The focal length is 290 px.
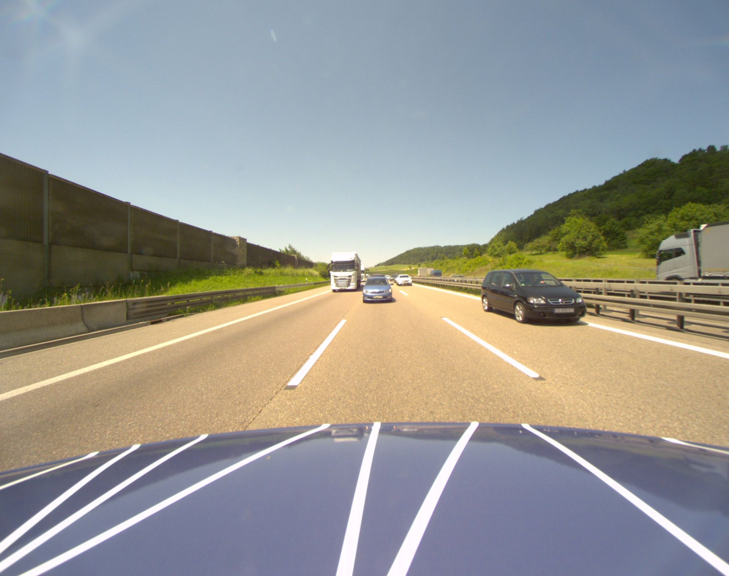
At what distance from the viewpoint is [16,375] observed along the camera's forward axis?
228 inches

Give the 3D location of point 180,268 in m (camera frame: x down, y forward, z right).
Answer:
(-1.39, 20.85, -12.81)

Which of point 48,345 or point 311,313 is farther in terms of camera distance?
point 311,313

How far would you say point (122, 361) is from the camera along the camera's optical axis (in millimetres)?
6440

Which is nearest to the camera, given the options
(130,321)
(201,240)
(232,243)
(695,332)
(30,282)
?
(695,332)

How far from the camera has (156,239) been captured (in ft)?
62.6

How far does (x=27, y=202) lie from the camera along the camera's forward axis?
1097 cm

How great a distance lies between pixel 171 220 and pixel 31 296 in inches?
422

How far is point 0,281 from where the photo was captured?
402 inches

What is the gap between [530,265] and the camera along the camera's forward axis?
196ft

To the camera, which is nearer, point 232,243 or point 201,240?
point 201,240

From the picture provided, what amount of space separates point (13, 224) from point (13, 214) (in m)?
0.35

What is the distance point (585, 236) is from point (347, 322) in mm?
80808

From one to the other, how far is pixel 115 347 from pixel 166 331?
199 centimetres

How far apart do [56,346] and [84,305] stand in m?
2.07

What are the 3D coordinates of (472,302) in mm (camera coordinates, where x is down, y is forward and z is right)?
(788, 15295, 5871)

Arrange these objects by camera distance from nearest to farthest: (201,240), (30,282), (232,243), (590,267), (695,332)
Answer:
(695,332), (30,282), (201,240), (232,243), (590,267)

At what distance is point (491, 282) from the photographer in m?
10.7

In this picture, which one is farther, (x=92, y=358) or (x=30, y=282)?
(x=30, y=282)

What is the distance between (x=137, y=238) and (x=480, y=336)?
19433 mm

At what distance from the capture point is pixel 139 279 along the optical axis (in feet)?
58.2

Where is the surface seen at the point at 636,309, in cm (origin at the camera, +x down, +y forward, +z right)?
(58, 765, 756)

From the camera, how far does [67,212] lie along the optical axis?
497 inches
